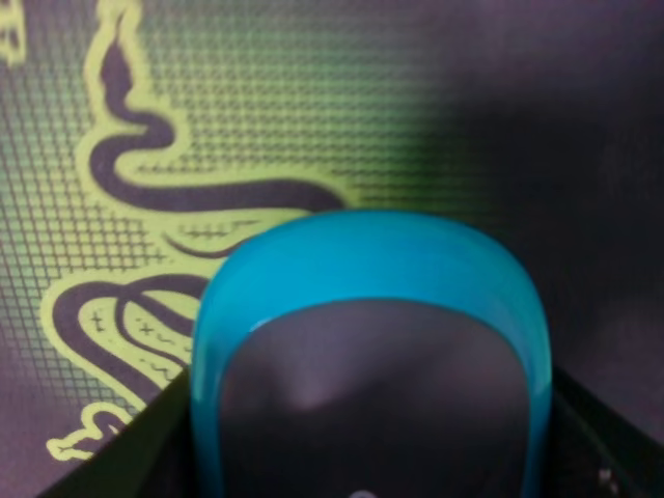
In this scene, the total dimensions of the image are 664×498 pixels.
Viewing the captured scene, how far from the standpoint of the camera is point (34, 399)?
0.201 metres

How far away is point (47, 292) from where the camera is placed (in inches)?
7.20

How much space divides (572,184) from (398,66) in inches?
2.16

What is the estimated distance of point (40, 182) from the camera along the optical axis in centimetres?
16.8

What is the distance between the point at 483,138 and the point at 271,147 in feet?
0.178

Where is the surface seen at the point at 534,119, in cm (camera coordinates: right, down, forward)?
(4.9, -3.3, 15.8)

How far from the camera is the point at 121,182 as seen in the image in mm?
167

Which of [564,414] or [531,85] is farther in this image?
[531,85]

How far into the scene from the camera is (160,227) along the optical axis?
17.3cm

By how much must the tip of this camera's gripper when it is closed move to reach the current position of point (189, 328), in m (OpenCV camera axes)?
(-0.048, -0.008, 0.063)

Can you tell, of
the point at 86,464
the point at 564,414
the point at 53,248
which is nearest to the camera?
the point at 86,464

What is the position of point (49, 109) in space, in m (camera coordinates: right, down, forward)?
(-0.073, -0.036, 0.159)

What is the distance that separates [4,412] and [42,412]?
0.012m

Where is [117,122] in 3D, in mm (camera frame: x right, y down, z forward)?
(-56, -33, 160)

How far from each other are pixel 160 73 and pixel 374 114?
53 mm

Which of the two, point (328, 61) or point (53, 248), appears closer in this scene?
point (328, 61)

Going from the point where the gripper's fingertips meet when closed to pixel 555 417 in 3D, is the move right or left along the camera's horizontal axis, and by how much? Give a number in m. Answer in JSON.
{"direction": "right", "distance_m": 0.036}

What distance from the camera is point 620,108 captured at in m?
0.156

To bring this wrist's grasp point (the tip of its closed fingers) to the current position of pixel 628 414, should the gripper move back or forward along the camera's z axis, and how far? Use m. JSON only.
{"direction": "back", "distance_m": 0.025}

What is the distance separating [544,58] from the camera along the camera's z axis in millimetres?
151

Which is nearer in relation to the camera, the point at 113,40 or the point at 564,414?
the point at 564,414

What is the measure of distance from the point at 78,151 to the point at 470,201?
103mm

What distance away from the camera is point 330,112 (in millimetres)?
158

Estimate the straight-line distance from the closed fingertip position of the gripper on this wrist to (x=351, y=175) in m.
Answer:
0.065

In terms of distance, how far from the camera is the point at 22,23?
5.93 inches

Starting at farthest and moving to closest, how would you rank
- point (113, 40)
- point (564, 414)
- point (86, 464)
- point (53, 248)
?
point (53, 248), point (113, 40), point (564, 414), point (86, 464)
